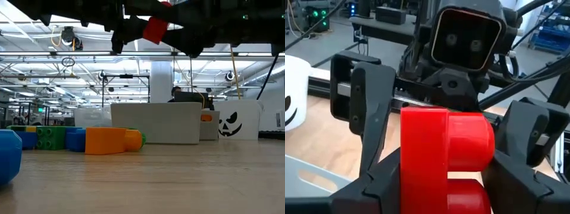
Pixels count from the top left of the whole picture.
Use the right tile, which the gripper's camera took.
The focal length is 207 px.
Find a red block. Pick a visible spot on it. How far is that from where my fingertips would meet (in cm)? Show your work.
Where the fingertips would meet: at (442, 152), depth: about 11.0 cm
Red block: at (441, 167), depth: about 8.2 cm
Forward = object depth - fingertip depth = 8.2 - 11.0 = -2.8 cm
Right of the fingertips: about -0.3 cm
Down from the fingertips: about 0.1 cm
Distance = sqrt(forward^2 + right^2 + down^2) = sqrt((-2.8)^2 + (-0.3)^2 + 0.1^2) = 2.8 cm
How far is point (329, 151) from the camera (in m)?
0.388
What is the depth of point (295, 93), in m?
0.387
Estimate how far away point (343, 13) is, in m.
4.778
